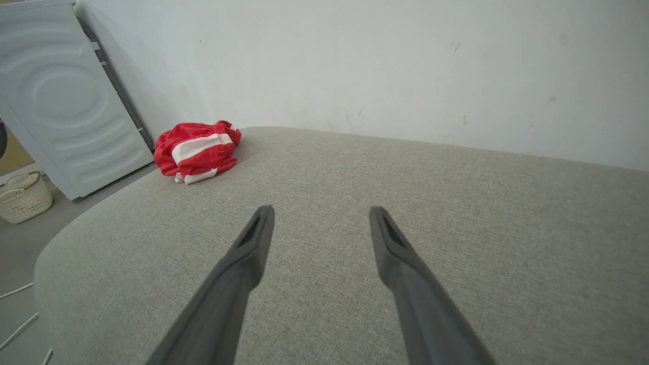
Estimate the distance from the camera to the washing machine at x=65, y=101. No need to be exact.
125 cm
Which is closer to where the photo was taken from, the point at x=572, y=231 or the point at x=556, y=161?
The point at x=572, y=231
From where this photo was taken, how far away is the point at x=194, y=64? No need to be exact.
90 cm
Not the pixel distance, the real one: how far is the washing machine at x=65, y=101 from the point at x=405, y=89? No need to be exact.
171 cm
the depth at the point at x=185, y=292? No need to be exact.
22 cm
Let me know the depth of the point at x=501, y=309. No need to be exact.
16 cm
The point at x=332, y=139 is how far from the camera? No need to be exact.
47 cm
